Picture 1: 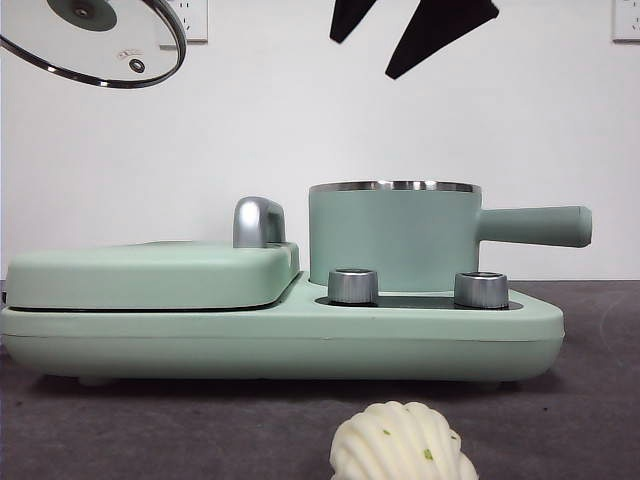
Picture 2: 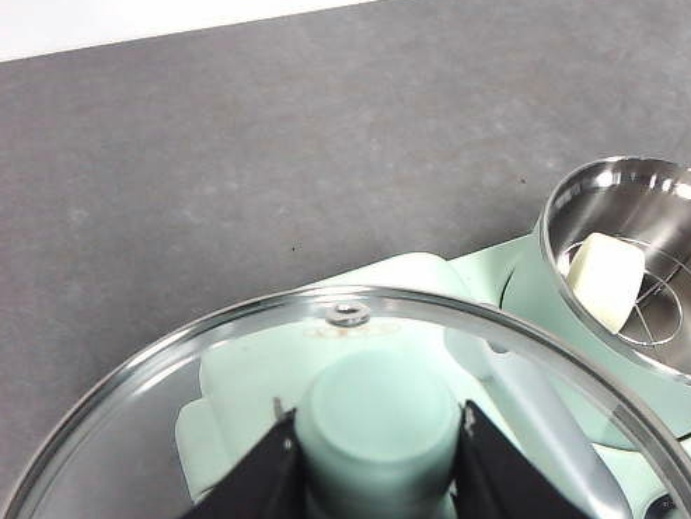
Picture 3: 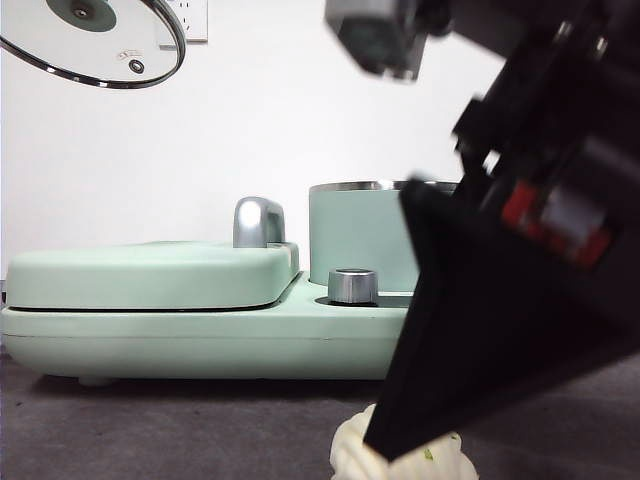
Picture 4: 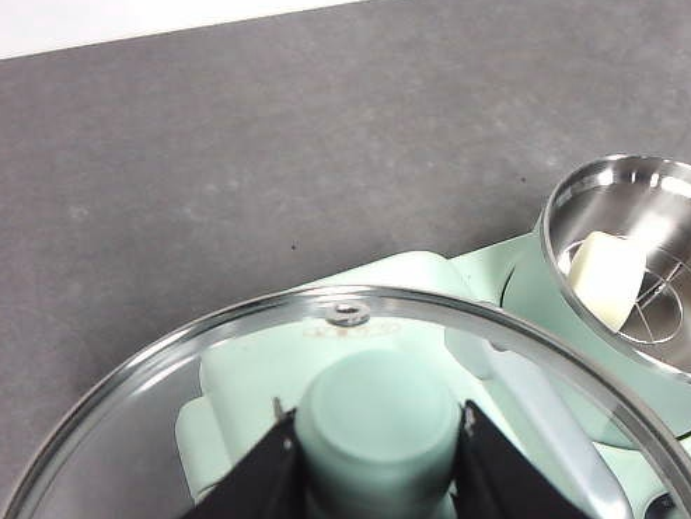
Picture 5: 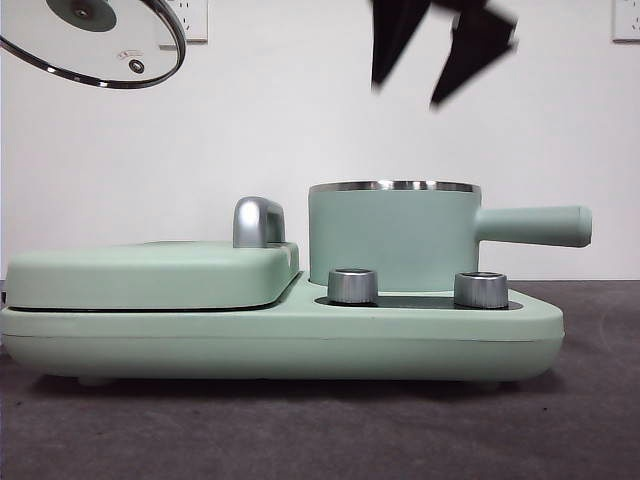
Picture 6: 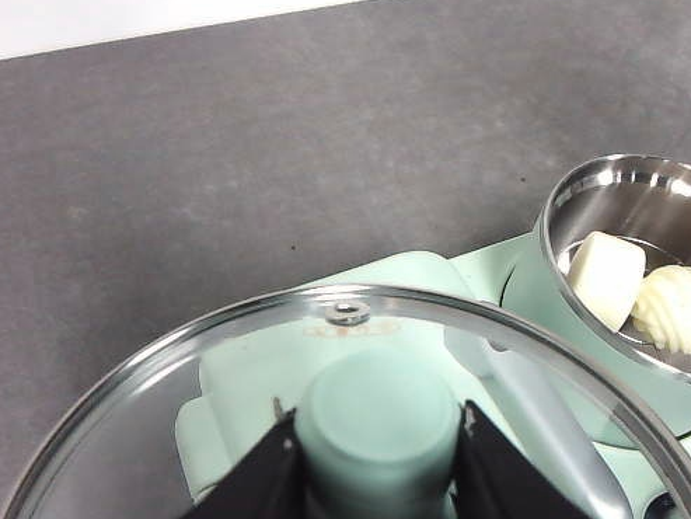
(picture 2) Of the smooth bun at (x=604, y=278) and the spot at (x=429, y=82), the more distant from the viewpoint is the spot at (x=429, y=82).
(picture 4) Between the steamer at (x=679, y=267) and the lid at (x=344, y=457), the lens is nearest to the lid.
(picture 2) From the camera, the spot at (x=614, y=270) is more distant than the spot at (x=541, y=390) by 6.1 centimeters.
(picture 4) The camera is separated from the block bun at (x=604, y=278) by 35.8 centimeters.
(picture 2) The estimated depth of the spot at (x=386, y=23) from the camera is 69.1 centimeters.
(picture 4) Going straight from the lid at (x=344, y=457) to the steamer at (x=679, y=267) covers 38.6 centimeters.
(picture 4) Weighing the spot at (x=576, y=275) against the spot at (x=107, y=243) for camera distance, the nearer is the spot at (x=576, y=275).
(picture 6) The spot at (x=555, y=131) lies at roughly 61.2 centimeters from the camera.
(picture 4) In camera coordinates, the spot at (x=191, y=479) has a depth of 32.4 centimeters.
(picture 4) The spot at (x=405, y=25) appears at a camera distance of 68.7 centimeters.
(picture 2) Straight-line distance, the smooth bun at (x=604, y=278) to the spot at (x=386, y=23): 43.6 centimeters.
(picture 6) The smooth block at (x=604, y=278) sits 35.9 centimeters from the camera.
